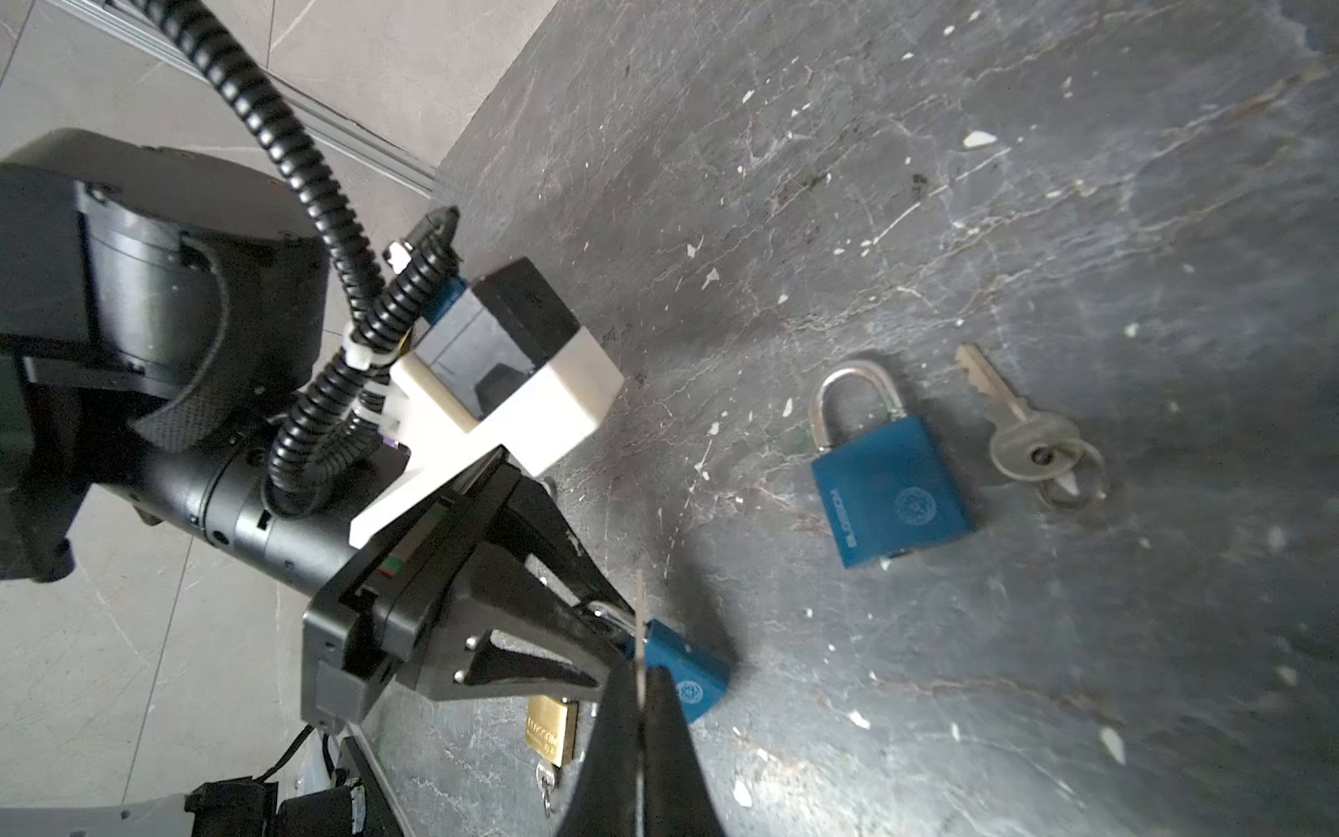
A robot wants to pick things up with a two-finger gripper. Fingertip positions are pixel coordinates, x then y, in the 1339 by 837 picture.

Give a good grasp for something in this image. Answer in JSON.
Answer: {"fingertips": [[770, 439], [964, 338]]}

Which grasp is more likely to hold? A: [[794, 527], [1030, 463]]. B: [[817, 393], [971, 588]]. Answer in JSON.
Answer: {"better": "A", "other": "blocked"}

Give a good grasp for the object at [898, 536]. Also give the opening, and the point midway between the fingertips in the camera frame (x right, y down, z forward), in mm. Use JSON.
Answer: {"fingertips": [[810, 526], [996, 455]], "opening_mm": 60, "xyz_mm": [80, 23, 148]}

